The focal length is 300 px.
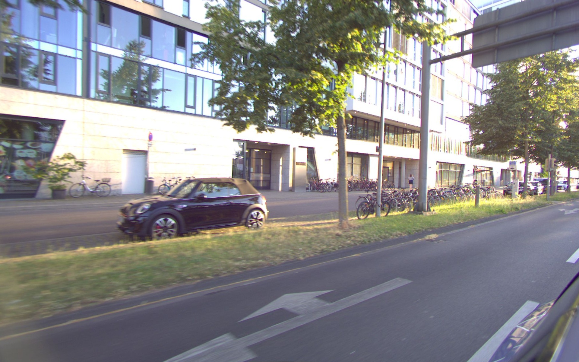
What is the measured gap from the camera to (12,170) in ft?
45.0

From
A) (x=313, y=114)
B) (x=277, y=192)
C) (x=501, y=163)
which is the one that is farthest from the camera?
(x=501, y=163)

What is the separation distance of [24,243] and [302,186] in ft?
61.7

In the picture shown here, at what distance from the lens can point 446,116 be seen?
1447 inches

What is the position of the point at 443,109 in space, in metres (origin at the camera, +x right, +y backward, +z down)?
(19.34, -36.64, -7.94)

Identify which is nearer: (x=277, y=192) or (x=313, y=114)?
(x=313, y=114)

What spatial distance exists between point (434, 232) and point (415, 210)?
3.49 m

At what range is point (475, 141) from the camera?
79.1 ft

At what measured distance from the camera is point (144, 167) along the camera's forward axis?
57.0ft

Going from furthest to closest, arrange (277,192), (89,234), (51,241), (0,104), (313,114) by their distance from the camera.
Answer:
(277,192) > (0,104) > (313,114) > (89,234) > (51,241)

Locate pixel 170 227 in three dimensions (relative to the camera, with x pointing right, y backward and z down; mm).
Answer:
(-2679, -6961, 1126)

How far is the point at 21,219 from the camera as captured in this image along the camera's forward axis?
9177 millimetres

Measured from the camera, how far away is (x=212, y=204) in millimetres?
7462

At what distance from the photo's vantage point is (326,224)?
8.76 m

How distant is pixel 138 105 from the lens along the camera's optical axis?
55.9 ft

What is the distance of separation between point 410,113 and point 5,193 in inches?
1277

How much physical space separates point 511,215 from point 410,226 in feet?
25.6

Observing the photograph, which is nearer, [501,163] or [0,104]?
[0,104]

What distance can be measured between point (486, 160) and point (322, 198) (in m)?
47.8

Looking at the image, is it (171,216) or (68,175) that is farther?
(68,175)

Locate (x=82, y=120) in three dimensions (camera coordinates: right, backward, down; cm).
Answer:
(-1031, -1519, -277)

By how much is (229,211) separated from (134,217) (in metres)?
2.26

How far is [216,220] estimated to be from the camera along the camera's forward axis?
7.61 metres
